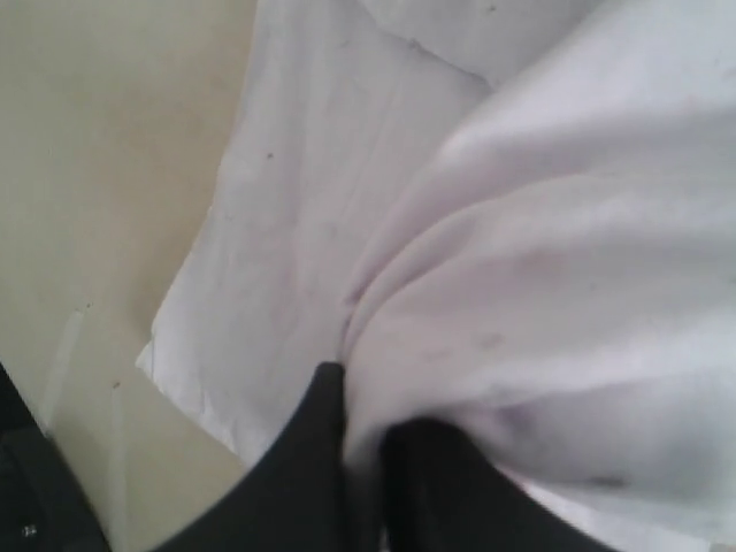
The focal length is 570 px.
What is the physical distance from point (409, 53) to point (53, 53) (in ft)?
1.29

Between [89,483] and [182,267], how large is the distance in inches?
6.93

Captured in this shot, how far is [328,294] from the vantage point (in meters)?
0.28

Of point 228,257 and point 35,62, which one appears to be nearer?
point 228,257

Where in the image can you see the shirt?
(541, 299)

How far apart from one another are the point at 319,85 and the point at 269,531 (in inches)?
9.55

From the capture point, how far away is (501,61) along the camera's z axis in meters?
0.24

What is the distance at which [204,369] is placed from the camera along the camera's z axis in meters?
0.33

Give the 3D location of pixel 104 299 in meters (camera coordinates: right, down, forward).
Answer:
(-0.188, 0.033, 0.409)

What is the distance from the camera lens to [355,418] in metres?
0.09

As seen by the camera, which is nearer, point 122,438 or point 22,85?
point 122,438

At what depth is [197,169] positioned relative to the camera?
1.178 feet

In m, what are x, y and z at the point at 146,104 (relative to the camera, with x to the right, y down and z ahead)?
(-0.154, -0.105, 0.401)

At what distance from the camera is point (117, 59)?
1.411ft

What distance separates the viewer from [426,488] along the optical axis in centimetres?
7.2

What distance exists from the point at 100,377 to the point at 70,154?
0.18 m

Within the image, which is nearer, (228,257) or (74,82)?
(228,257)

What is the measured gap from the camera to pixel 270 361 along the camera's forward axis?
303 mm
